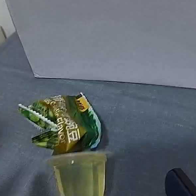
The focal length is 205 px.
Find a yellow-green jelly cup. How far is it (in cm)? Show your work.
Position in the image: (81, 176)
Edge pixels: (55, 178), (105, 175)
Size in pixels = sqrt((105 - 55)^2 + (178 - 175)^2) = 50 px
Actual size: about 3.3 cm
Distance = focal length * actual size / size in pixels = 205 * 3.3 / 50 = 13.5 cm
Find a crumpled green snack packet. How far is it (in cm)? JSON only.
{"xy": [67, 127], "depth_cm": 14.7}
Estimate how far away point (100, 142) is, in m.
0.170
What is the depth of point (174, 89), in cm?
19.3
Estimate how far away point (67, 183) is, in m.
0.130
